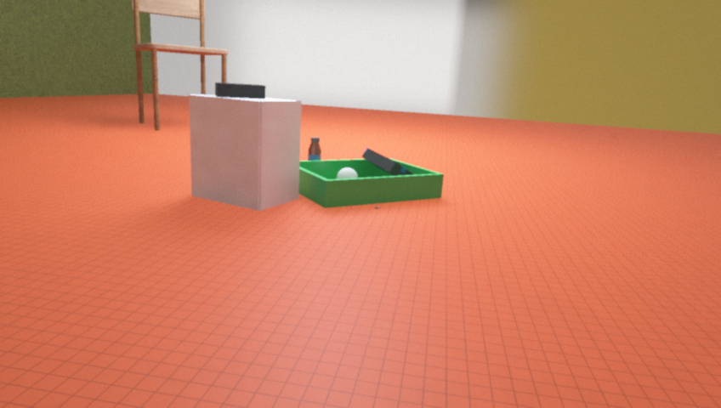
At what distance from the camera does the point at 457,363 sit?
611 millimetres

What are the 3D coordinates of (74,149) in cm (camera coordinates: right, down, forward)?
(-114.5, -22.0, 194.8)

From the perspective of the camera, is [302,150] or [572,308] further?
[302,150]

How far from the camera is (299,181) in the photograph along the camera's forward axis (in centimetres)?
143.1

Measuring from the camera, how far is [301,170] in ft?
4.64

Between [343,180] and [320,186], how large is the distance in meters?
0.07

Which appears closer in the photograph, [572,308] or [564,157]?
[572,308]

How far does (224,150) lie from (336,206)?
0.33 metres

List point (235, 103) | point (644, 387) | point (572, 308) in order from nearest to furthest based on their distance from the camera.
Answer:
point (644, 387) < point (572, 308) < point (235, 103)

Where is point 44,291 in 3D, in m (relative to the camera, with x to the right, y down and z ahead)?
(-0.475, 0.132, 0.732)

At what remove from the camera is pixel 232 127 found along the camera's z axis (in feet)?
4.02

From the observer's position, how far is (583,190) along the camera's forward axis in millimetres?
1750

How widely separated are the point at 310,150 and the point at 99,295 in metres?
0.98

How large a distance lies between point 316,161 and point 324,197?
0.31m

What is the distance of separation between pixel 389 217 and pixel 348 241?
9.38 inches

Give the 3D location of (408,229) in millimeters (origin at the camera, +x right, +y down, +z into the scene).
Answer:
(115, 60, 1161)

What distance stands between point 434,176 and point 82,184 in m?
1.02

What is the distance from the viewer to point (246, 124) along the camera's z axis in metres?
1.20

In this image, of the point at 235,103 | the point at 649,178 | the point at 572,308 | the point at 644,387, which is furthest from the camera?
the point at 649,178

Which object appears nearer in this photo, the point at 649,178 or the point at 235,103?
the point at 235,103

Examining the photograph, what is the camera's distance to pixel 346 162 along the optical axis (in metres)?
1.63

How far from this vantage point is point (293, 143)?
1.31 m

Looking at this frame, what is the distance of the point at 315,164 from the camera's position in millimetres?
1574
